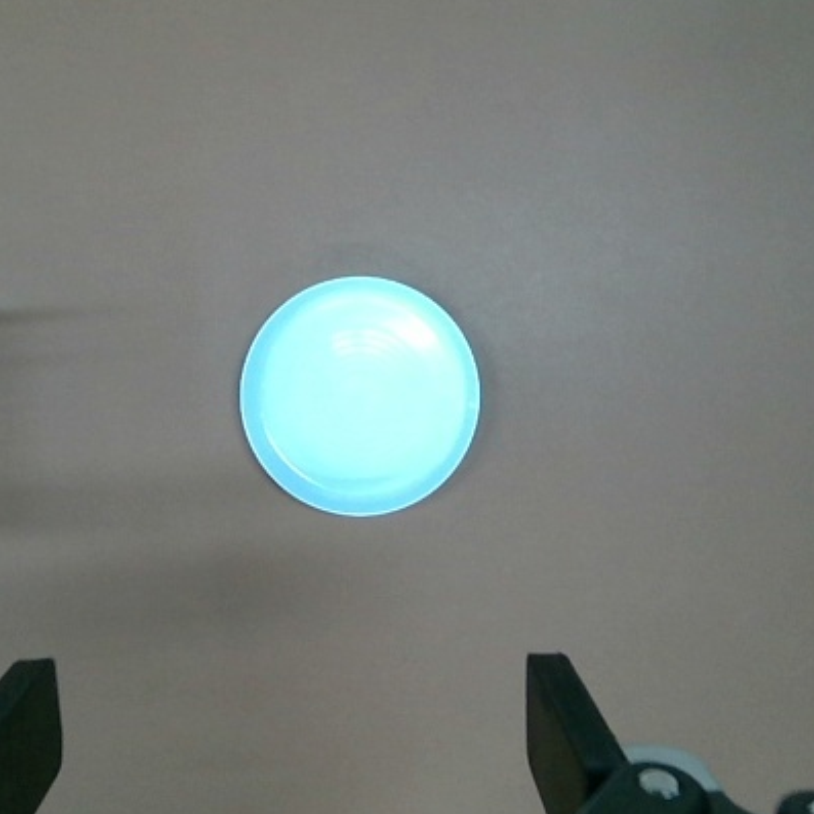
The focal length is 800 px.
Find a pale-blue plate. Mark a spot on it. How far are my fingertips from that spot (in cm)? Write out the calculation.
Where the fingertips would meet: at (293, 671), depth ≈ 16.4 cm
Pale-blue plate: at (359, 394), depth ≈ 62.1 cm
Ahead = object depth - fingertip depth = 62.1 - 16.4 = 45.7 cm
Right of the fingertips ≈ 2.2 cm
Down from the fingertips ≈ -5.0 cm
Straight-line distance = √(ahead² + right² + down²) = √(45.7² + 2.2² + (-5.0)²) = 46.0 cm
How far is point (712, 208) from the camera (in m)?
0.619
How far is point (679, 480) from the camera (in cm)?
62.3
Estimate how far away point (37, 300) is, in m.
0.625
